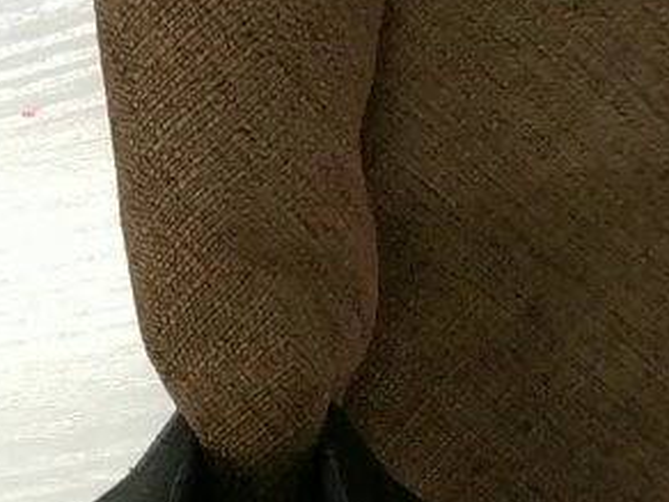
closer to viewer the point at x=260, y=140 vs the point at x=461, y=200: the point at x=260, y=140
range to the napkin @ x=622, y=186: 155 mm
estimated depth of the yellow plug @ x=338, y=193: no yellow plug in this image
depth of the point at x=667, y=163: 155 mm
